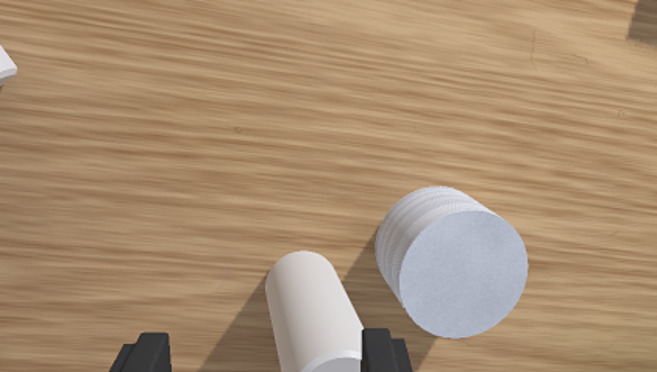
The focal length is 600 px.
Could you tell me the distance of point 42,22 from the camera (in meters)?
0.184

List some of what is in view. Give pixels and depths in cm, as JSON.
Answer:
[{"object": "cylinder", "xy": [317, 346], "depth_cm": 15.4}]

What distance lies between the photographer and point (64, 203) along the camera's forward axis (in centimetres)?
19.8

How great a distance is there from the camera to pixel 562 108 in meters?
0.222

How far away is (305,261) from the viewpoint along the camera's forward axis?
207 mm

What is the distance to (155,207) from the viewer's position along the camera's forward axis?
0.204 meters

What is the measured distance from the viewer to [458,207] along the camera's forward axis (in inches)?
7.71

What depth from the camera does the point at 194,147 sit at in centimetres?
20.1
